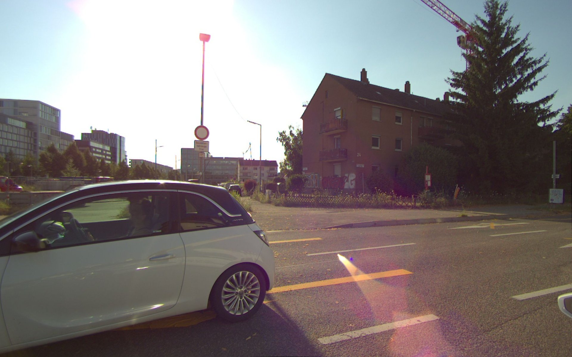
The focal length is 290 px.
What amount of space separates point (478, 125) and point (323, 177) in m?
15.7

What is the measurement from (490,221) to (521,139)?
781 inches

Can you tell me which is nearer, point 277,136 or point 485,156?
point 485,156

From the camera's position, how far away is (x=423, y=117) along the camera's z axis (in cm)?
3366

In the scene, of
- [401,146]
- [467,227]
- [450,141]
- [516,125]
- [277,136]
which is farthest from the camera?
[277,136]

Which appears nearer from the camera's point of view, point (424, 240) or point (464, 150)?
point (424, 240)

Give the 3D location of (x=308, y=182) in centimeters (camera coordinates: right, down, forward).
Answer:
(239, 16, 3467)

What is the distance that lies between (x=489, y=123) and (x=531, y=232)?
22256 mm

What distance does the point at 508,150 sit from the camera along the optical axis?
83.3 ft

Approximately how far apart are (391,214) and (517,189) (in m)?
19.5

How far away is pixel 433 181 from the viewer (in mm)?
25561

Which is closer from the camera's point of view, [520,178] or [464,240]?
[464,240]

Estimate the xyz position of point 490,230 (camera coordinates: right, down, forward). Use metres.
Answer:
(6.14, 1.45, 8.90)

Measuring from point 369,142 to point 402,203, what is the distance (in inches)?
525

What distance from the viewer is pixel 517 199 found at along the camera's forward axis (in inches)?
856

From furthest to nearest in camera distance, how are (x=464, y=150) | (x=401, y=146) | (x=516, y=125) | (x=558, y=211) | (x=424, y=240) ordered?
(x=401, y=146)
(x=464, y=150)
(x=516, y=125)
(x=558, y=211)
(x=424, y=240)

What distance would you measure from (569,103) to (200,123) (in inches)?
1993

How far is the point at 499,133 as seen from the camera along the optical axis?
26.5 metres

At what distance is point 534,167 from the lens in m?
26.0

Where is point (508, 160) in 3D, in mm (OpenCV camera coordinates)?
(19029, -1654, 25371)

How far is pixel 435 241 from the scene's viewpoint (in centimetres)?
732

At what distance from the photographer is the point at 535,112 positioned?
77.3 ft

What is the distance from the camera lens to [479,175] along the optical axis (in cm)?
2696
